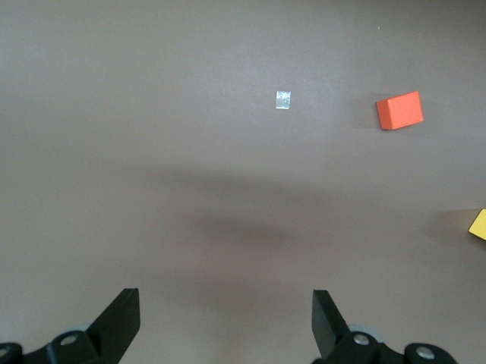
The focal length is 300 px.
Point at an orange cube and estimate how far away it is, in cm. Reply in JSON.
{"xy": [399, 111], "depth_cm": 46.8}
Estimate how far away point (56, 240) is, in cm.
59.5
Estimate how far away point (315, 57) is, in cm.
49.8
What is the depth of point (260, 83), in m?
0.51
